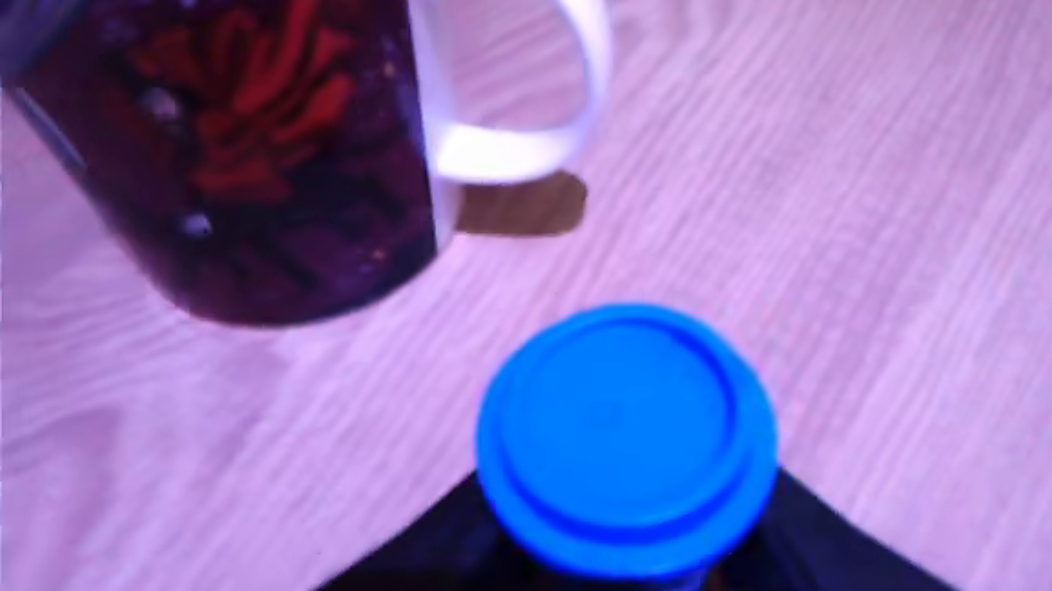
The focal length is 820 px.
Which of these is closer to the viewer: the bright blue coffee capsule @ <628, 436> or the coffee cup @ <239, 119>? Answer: the bright blue coffee capsule
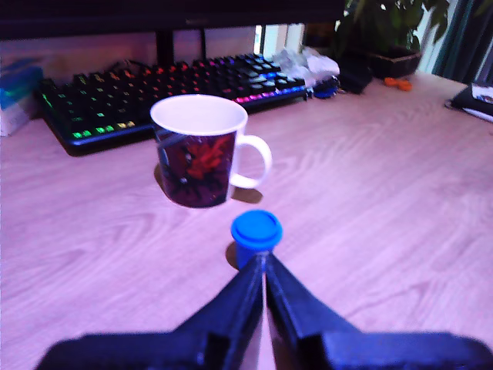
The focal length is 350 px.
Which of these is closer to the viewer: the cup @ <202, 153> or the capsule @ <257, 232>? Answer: the capsule
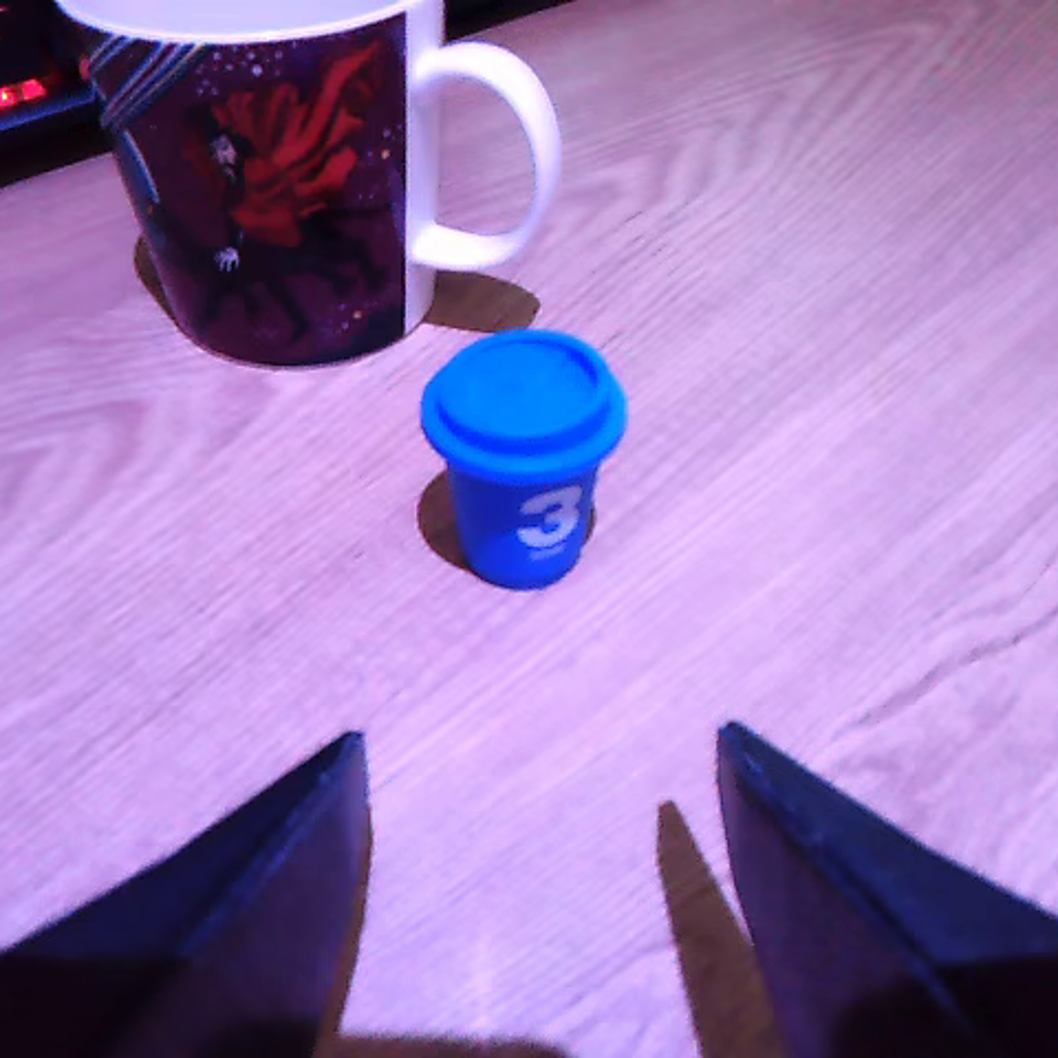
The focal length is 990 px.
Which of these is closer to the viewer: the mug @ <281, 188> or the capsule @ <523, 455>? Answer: the capsule
